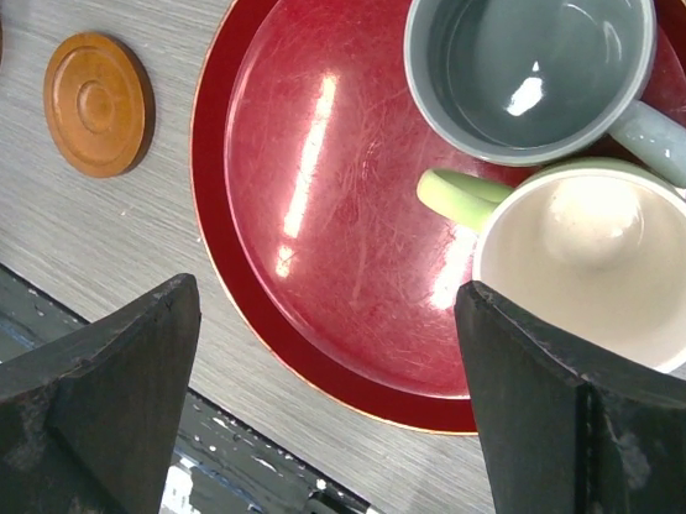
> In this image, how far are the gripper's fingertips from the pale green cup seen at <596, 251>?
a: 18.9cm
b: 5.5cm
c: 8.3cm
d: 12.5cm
a
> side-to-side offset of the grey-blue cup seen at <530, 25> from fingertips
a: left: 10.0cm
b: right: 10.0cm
b
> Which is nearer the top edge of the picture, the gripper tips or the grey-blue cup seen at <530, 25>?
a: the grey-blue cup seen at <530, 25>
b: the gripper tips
a
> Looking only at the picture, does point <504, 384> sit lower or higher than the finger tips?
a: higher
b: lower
b
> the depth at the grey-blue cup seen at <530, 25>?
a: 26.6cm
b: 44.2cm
a
